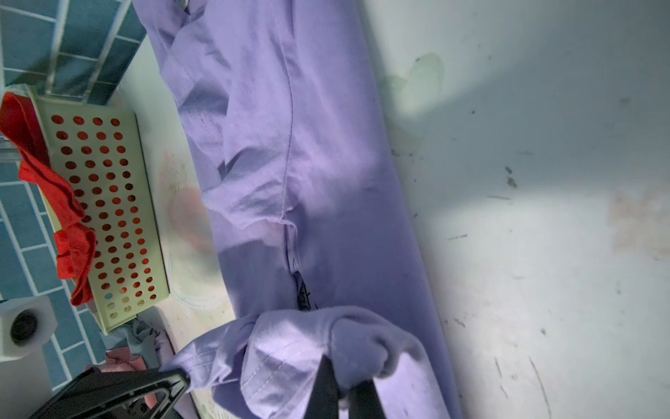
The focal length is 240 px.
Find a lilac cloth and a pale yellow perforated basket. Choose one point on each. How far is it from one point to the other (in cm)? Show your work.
Lilac cloth: pixel (266, 68), depth: about 13.9 cm
Pale yellow perforated basket: pixel (91, 137), depth: about 26.9 cm
Difference across the image: about 24.0 cm
Depth difference = 26.9 - 13.9 = 13.0 cm
Total distance = sqrt(difference across the image^2 + depth difference^2) = sqrt(24.0^2 + 13.0^2) = 27.3 cm
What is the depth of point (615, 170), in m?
0.084
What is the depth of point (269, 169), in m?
0.151
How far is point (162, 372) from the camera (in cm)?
15.8
